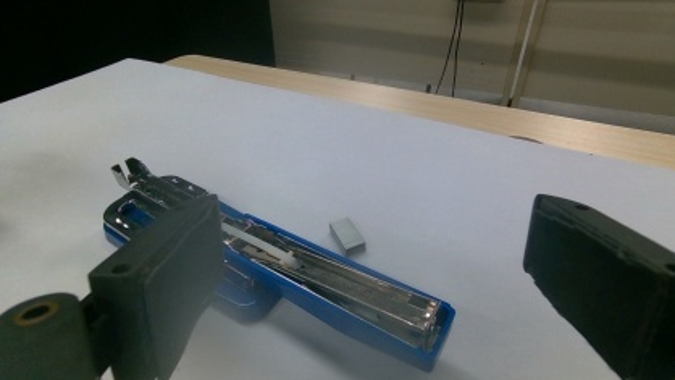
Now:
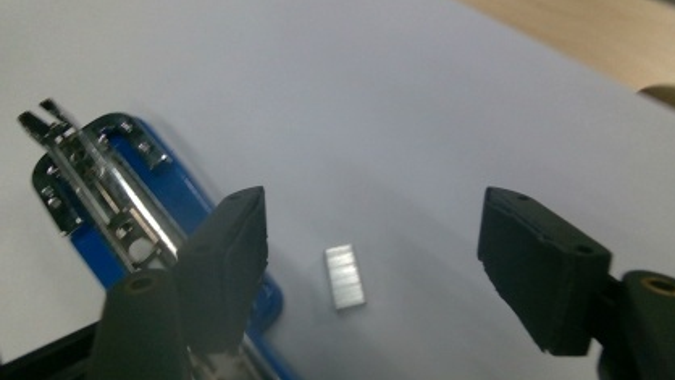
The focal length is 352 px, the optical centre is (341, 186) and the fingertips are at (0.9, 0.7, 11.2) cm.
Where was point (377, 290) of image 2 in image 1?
[376, 243]
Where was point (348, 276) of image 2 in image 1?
[351, 231]
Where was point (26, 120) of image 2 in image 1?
[117, 169]
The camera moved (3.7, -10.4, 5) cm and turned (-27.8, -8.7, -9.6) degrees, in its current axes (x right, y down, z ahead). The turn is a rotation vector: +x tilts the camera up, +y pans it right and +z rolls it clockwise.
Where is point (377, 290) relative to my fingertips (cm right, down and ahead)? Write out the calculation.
In image 1: (376, 243)
Lens distortion: small
With the camera's turn undone = (376, 243) rotated by (27.8, 8.7, 9.6) degrees = (439, 78)
Parallax in y = 78 - 290 = -212 px
Pixels from centre = 78 - 186 = -108 px
Depth = (focal length * move down - pixels from centre * move ahead) / parallax = (352 * (-10.4) - (-108) * 5) / (-212) = (-3660.8 - (-540)) / (-212) = -3120.8 / (-212) = 14.7 cm
Right of the camera = (x - centre x) * depth / focal length = (377 - 341) * 14.7 / 352 = 1.5 cm
Down from the camera = (y - centre y) * depth / focal length = (290 - 186) * 14.7 / 352 = 4.3 cm
From the fingertips = (right, down, depth) - fingertips = (1.5, 4.3, 14.7) - (0.9, 0.7, 11.2) = (0.6, 3.6, 3.5) cm
Between the fingers? no
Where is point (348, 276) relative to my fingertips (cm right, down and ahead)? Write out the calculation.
In image 1: (351, 231)
Lens distortion: small
With the camera's turn undone = (351, 231) rotated by (27.8, 8.7, 9.6) degrees = (415, 60)
Parallax in y = 60 - 276 = -216 px
Pixels from centre = 60 - 186 = -126 px
Depth = (focal length * move down - pixels from centre * move ahead) / parallax = (352 * (-10.4) - (-126) * 5) / (-216) = (-3660.8 - (-630)) / (-216) = -3030.8 / (-216) = 14.0 cm
Right of the camera = (x - centre x) * depth / focal length = (348 - 341) * 14.0 / 352 = 0.3 cm
Down from the camera = (y - centre y) * depth / focal length = (276 - 186) * 14.0 / 352 = 3.6 cm
From the fingertips = (right, down, depth) - fingertips = (0.3, 3.6, 14.0) - (0.9, 0.7, 11.2) = (-0.6, 2.9, 2.8) cm
Between the fingers? no
